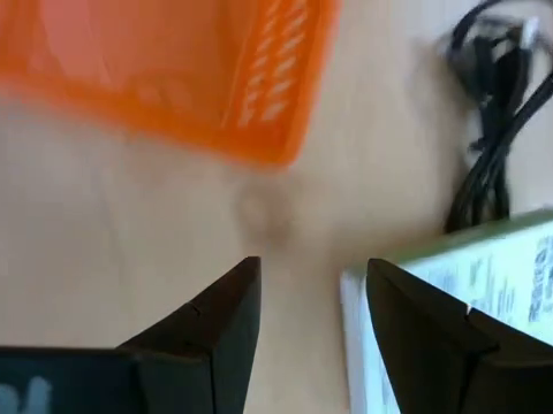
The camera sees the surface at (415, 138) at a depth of 180mm.
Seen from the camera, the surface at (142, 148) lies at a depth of 142mm.
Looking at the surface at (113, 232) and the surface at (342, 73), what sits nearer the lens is the surface at (113, 232).
